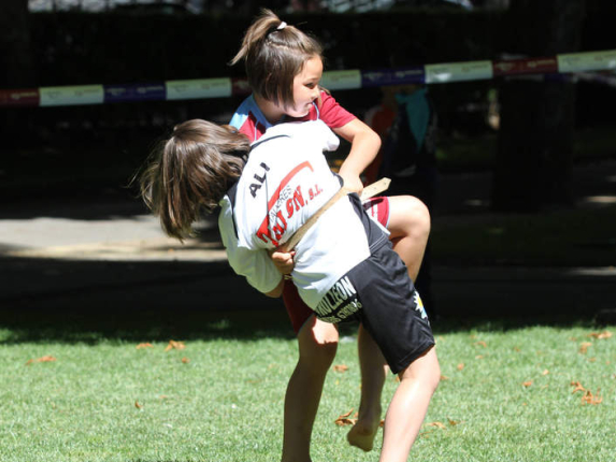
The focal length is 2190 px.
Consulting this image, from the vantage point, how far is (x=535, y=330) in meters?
15.9

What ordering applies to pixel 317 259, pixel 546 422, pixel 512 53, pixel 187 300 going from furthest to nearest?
pixel 512 53, pixel 187 300, pixel 546 422, pixel 317 259

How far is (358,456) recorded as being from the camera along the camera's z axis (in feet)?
32.5

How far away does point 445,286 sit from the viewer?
20219 millimetres

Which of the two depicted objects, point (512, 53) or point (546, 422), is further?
point (512, 53)

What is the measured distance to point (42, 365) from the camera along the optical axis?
45.9 ft

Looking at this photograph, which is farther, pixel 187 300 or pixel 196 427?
pixel 187 300

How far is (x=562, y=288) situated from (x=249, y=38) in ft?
39.2

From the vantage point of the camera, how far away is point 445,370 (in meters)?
13.5

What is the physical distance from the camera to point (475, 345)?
1498 cm

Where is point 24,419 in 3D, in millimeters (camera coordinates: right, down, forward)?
(-1461, 971, 11257)

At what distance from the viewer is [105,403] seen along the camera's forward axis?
1199 centimetres

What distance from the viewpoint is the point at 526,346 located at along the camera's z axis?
14868 mm

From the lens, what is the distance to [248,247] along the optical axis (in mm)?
7484

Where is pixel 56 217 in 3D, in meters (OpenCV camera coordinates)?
(-3.48, -0.19, 30.23)

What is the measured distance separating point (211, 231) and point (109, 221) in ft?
5.65

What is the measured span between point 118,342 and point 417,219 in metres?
7.38

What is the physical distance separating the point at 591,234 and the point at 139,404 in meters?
13.8

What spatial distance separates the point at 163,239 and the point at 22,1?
10.8 meters

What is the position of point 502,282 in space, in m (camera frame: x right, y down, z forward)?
(1.82, 0.48, 20.48)

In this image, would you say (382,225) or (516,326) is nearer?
(382,225)

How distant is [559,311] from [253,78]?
9925mm

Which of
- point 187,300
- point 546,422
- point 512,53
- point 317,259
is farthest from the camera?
point 512,53
